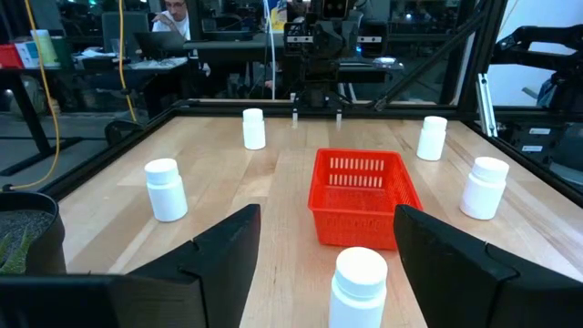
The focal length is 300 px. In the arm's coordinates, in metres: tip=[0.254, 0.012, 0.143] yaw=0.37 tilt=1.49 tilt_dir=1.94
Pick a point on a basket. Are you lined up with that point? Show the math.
Basket: pixel (359, 214)
Going straight down, the gripper lands: below the picture
Error right in the picture ≈ 0.058 m
Error up in the picture ≈ 0.164 m
Picture right, in the arm's axes = (cos(yaw), sin(yaw)) = (cos(0.37), sin(0.37)) = (0.932, 0.362)
Picture up, in the arm's axes = (-sin(yaw), cos(yaw)) = (-0.362, 0.932)
Move = error right × picture right + error up × picture up = 0.058 × (0.932, 0.362) + 0.164 × (-0.362, 0.932) = (-0.005, 0.174) m
Target = tip + move = (0.254, 0.012) + (-0.005, 0.174) = (0.249, 0.186) m
Distance to move = √((-0.005)² + 0.174²) = 0.174 m
Lined up (within 0.02 m)? 0.174 ≥ 0.02, so no
